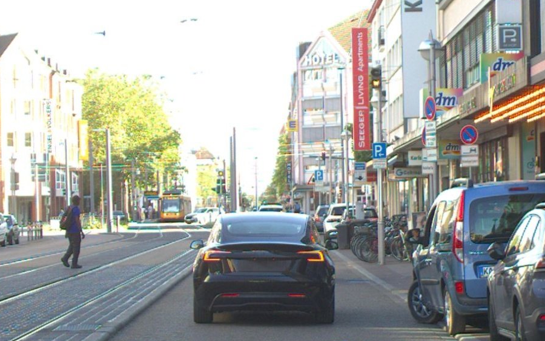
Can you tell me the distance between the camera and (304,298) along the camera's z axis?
83.9ft

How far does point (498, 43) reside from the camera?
61.6 metres

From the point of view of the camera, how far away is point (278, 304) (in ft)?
85.0

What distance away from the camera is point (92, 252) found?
2038 inches

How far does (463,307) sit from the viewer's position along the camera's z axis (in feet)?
81.0

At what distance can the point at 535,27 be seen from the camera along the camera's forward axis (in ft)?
164

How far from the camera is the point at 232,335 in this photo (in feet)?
83.0

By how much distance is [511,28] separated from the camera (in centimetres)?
5778
